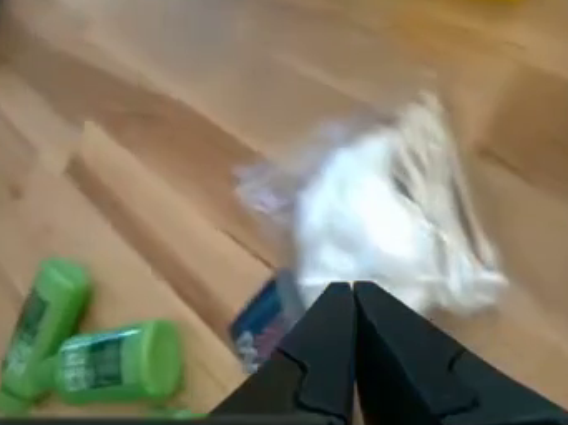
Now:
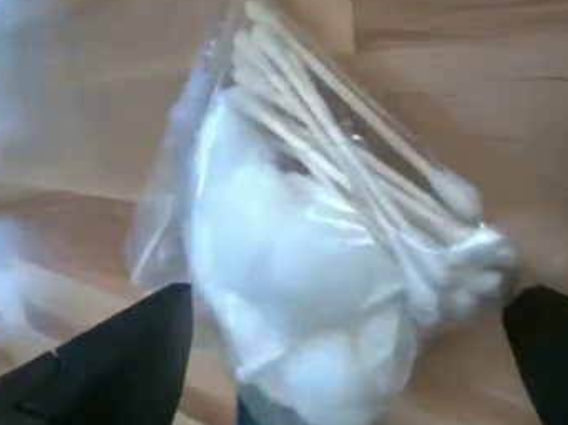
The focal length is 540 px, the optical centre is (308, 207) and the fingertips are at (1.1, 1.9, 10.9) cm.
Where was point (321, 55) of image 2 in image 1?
[455, 145]
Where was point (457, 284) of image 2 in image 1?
[471, 291]
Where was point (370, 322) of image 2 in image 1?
[407, 289]
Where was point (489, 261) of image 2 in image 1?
[489, 288]
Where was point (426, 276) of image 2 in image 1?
[461, 280]
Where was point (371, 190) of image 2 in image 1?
[447, 225]
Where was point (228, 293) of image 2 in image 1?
[326, 240]
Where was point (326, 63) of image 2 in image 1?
[456, 152]
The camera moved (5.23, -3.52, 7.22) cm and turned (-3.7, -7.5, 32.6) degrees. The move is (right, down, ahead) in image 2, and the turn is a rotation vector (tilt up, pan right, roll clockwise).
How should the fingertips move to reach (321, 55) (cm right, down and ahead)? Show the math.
Same point in image 1: (455, 145)
Lens distortion: small
With the camera's turn undone = (455, 145) rotated by (3.7, 7.5, -32.6) degrees = (462, 14)
Disparity in x = 462 - 321 = 141 px
Pixels from centre = 462 - 308 = 154 px
Depth = (focal length * move right - pixels from centre * move ahead) / disparity = (540 * 5.23 - 154 * 7.22) / 141 = (2824.2 - 1111.88) / 141 = 1712.32 / 141 = 12.1 cm
Right of the camera = (x - centre x) * depth / focal length = (321 - 308) * 12.1 / 540 = 0.3 cm
Down from the camera = (y - centre y) * depth / focal length = (55 - 207) * 12.1 / 540 = -3.4 cm
Offset = (right, down, depth) - fingertips = (0.3, -3.4, 12.1) - (1.1, 1.9, 10.9) = (-0.8, -5.3, 1.2) cm
Would closing now pinch that exact spot? no
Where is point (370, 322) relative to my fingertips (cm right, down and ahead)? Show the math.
Same point in image 1: (407, 289)
Lens distortion: small
With the camera's turn undone = (407, 289) rotated by (3.7, 7.5, -32.6) degrees = (498, 170)
Disparity in y = 170 - 322 = -152 px
Pixels from centre = 170 - 207 = -37 px
Depth = (focal length * move down - pixels from centre * move ahead) / disparity = (540 * (-3.52) - (-37) * 7.22) / (-152) = (-1900.8 - (-267.14)) / (-152) = -1633.66 / (-152) = 10.7 cm
Right of the camera = (x - centre x) * depth / focal length = (370 - 308) * 10.7 / 540 = 1.2 cm
Down from the camera = (y - centre y) * depth / focal length = (322 - 207) * 10.7 / 540 = 2.3 cm
Offset = (right, down, depth) - fingertips = (1.2, 2.3, 10.7) - (1.1, 1.9, 10.9) = (0.1, 0.4, -0.2) cm
Would closing now pinch that exact spot? yes
